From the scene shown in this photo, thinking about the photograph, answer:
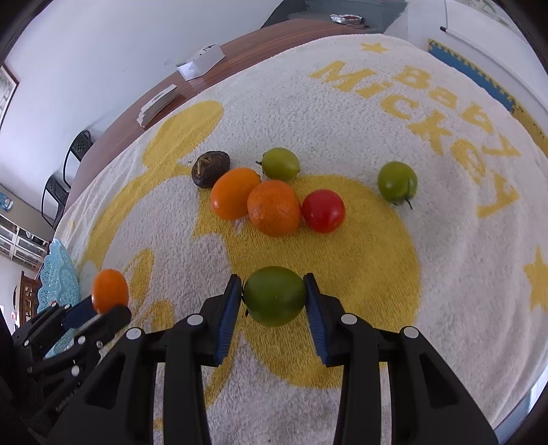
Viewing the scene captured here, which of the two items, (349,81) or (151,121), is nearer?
(349,81)

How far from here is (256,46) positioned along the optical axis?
37.8cm

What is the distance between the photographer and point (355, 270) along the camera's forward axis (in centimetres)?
12.7

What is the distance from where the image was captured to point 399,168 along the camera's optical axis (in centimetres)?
11.8

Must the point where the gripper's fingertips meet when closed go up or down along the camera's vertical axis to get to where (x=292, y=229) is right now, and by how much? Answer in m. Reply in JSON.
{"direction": "up", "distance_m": 0.034}

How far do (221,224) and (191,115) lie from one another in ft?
0.720

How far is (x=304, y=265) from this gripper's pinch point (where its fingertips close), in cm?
2.5

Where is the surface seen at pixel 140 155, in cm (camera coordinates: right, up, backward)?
(-22.3, 12.0, -29.3)

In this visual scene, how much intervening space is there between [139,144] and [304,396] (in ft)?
1.394

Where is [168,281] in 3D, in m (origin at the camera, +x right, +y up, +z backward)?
(-0.093, -0.050, -0.170)

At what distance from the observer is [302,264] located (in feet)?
0.459

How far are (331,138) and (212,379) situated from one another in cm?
22.6

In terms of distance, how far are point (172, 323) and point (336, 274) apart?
13.8cm

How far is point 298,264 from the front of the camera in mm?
141

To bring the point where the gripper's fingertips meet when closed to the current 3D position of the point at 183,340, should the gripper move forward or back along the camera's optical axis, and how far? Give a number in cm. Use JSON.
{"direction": "back", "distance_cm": 6.6}

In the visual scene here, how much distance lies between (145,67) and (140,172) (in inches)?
69.04

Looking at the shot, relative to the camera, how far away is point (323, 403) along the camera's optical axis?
9.5 centimetres

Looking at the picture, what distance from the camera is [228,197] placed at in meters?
0.149

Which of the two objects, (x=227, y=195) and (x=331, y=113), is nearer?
(x=227, y=195)

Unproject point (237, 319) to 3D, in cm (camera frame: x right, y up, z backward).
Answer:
(-2.4, -6.6, -13.8)

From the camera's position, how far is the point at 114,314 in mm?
112

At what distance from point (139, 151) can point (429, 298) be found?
1.410ft

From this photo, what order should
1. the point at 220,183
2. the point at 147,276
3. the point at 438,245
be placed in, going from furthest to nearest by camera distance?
the point at 147,276 > the point at 220,183 > the point at 438,245

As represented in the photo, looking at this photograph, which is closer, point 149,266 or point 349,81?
point 149,266

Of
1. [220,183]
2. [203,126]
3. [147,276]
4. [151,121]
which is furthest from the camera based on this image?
[151,121]

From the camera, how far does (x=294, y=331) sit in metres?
0.123

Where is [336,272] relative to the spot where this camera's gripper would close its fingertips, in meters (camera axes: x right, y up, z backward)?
(0.041, 0.007, -0.001)
